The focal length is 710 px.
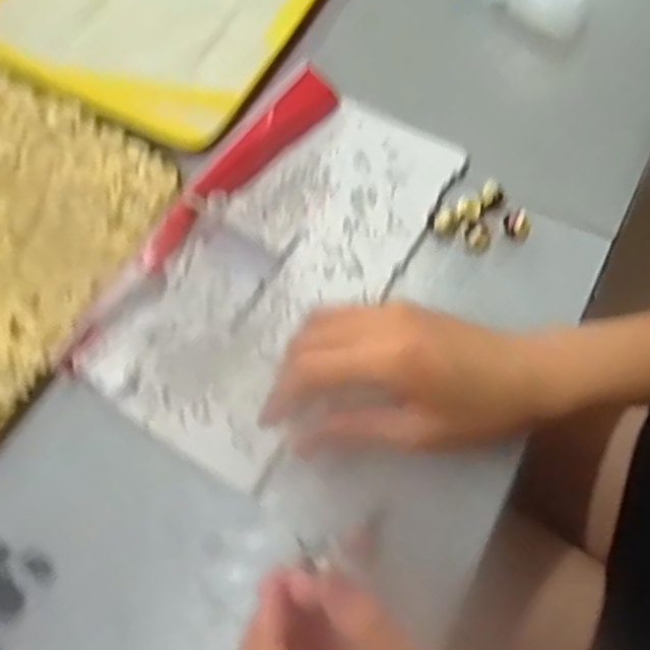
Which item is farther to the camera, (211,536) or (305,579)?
(211,536)

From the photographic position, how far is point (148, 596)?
0.385 metres

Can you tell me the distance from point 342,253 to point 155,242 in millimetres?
110

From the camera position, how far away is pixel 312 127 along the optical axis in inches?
17.81

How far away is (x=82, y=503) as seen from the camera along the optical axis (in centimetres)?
40.8

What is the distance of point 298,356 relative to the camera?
1.070ft

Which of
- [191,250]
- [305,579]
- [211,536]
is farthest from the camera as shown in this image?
[191,250]

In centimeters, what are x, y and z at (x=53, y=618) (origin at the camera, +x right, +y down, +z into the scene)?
(-13.6, 14.8, 38.8)

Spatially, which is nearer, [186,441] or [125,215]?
[186,441]

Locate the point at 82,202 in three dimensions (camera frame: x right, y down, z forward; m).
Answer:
(-0.150, -0.077, 0.457)

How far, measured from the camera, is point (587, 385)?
13.09 inches

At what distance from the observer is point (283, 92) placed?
0.448 m

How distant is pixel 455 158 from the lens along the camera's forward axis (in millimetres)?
429

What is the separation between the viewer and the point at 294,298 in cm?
42.3

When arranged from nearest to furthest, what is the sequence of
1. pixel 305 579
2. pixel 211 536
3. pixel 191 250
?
pixel 305 579
pixel 211 536
pixel 191 250

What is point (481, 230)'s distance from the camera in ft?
1.340

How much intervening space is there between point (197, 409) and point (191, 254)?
0.303ft

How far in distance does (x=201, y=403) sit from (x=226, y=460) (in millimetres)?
37

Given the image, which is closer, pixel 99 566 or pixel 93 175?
pixel 99 566

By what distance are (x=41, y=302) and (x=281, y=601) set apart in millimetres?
242

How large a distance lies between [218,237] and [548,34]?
26.2cm

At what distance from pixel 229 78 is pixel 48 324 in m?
0.202

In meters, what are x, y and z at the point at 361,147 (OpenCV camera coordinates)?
(0.023, -0.114, 0.447)
